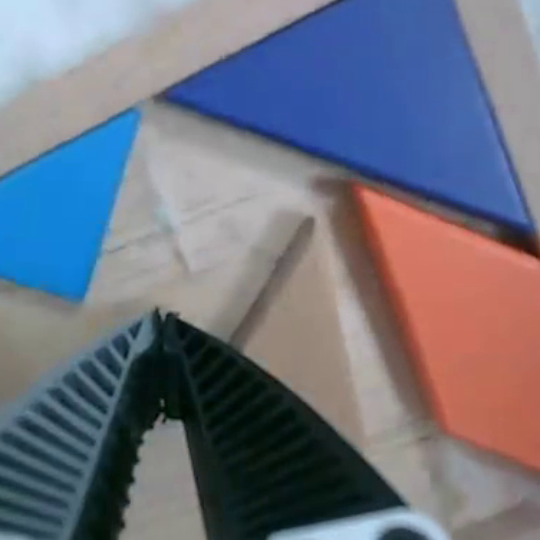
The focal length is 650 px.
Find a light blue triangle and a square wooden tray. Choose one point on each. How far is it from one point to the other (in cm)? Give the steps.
Light blue triangle: pixel (35, 220), depth ≈ 11.2 cm
Square wooden tray: pixel (214, 22), depth ≈ 10.6 cm
Difference in the image plane ≈ 4.5 cm
Depth difference = 11.2 − 10.6 = 0.6 cm
Straight-line distance = √(difference in the image plane² + depth difference²) = √(4.5² + 0.6²) = 4.5 cm
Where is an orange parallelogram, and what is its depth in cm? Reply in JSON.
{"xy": [487, 336], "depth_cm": 11.3}
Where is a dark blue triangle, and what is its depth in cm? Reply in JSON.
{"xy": [361, 105], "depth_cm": 10.8}
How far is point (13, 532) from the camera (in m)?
0.080
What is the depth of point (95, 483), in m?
0.088
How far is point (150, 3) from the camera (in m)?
0.112
